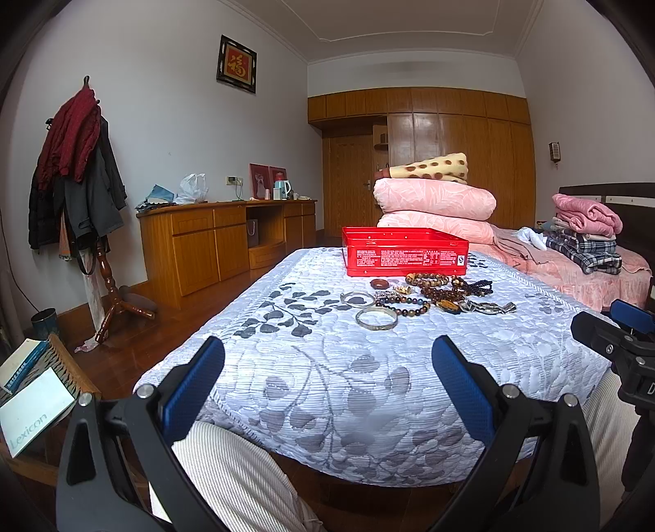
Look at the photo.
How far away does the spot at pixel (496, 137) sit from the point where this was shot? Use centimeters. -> Somewhere near 271 centimeters.
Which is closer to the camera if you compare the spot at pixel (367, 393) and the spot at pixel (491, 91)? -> Looks like the spot at pixel (367, 393).
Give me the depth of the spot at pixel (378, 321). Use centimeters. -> It's about 28 centimeters away.
